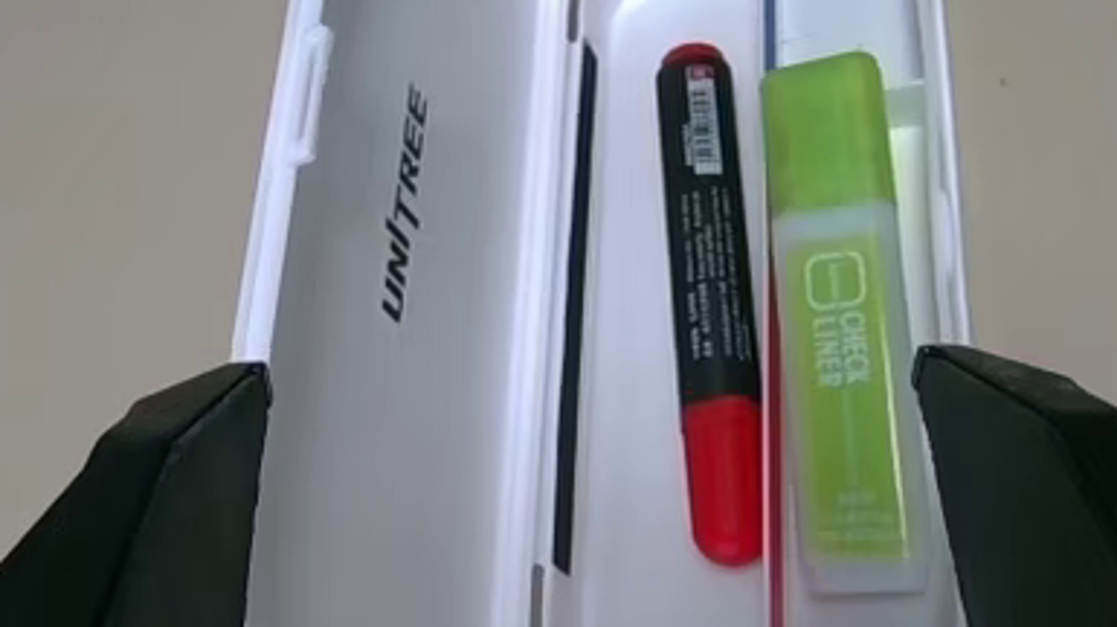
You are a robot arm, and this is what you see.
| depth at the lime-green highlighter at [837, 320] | 231 mm |
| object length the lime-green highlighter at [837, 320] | 111 mm |
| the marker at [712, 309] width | 17 mm |
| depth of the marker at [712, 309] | 248 mm |
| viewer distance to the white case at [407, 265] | 236 mm |
